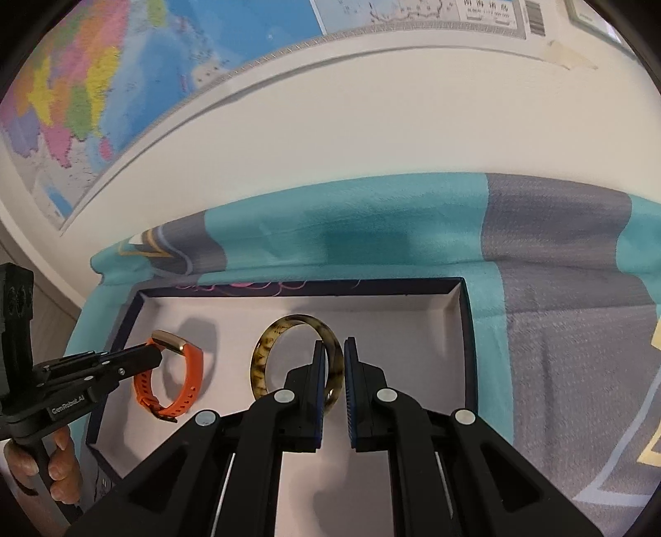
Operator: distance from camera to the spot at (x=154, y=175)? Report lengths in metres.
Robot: Approximately 0.208 metres
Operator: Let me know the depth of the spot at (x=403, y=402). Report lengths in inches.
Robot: Approximately 2.9 inches
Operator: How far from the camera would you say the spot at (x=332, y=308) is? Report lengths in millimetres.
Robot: Approximately 161 millimetres
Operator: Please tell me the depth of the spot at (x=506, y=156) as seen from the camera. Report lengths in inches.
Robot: Approximately 5.4 inches
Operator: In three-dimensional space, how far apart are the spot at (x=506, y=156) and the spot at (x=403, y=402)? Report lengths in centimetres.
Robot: Approximately 18.1 centimetres
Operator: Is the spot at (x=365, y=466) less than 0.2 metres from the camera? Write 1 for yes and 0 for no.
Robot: 1
